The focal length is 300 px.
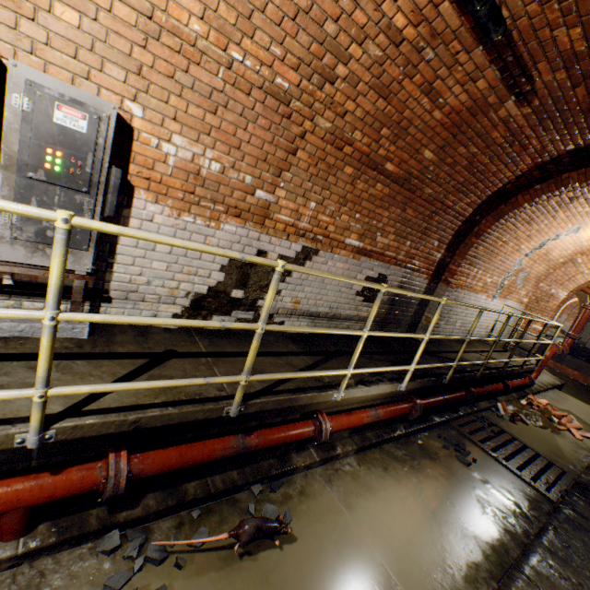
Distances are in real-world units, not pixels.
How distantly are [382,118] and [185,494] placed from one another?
423cm

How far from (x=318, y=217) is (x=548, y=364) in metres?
22.7

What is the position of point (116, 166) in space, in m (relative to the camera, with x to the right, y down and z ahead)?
(-1.52, -1.10, 2.52)

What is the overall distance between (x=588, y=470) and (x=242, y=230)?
280 inches

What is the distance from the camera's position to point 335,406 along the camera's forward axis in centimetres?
361

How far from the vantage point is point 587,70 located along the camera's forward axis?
2.92 m

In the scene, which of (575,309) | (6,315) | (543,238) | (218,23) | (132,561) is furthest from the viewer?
(575,309)

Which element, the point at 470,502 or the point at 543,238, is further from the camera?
the point at 543,238

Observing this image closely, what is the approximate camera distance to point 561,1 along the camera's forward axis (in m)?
2.34

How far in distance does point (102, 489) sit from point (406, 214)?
4.82 metres

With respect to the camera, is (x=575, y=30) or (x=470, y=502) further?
(x=470, y=502)

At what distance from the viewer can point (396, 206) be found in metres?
4.46

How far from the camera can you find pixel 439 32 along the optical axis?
263 cm

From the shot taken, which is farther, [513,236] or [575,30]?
[513,236]

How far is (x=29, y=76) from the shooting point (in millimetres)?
1884

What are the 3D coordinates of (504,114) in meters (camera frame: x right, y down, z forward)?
(2.53, -2.18, 3.56)

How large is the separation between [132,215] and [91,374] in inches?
56.5

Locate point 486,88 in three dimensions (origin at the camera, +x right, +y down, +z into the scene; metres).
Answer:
(2.07, -2.24, 3.20)

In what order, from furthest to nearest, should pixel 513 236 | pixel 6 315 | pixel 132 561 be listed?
pixel 513 236, pixel 132 561, pixel 6 315

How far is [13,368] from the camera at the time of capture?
204 cm

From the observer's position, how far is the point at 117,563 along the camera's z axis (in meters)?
2.02

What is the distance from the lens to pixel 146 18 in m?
2.13

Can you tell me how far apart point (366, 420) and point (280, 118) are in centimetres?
366
